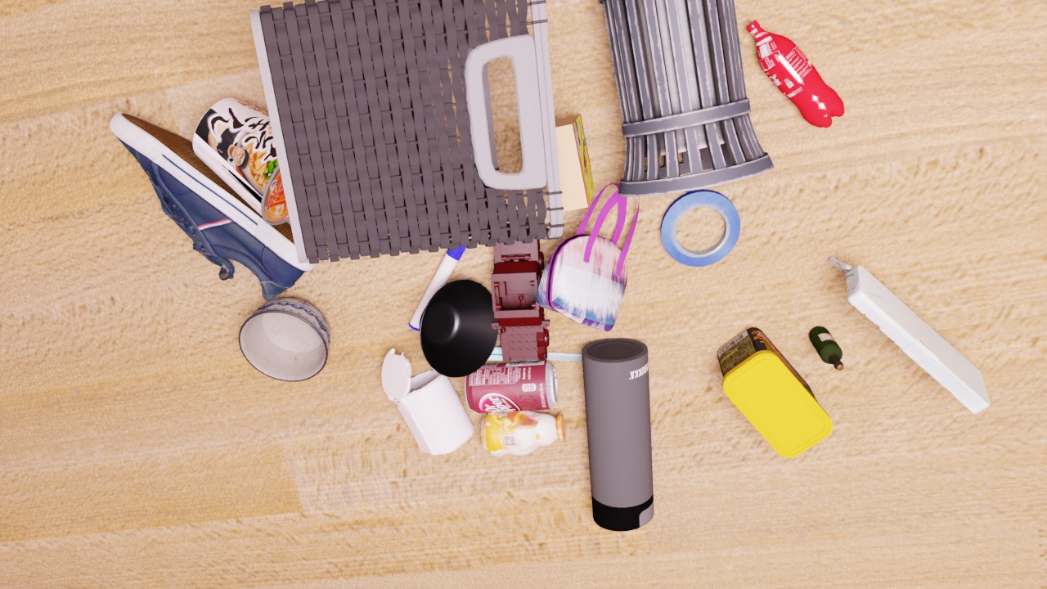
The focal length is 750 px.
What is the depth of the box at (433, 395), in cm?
98.9
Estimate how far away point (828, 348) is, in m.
0.870
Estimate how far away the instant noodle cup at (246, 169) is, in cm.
90.6
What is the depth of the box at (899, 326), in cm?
84.5
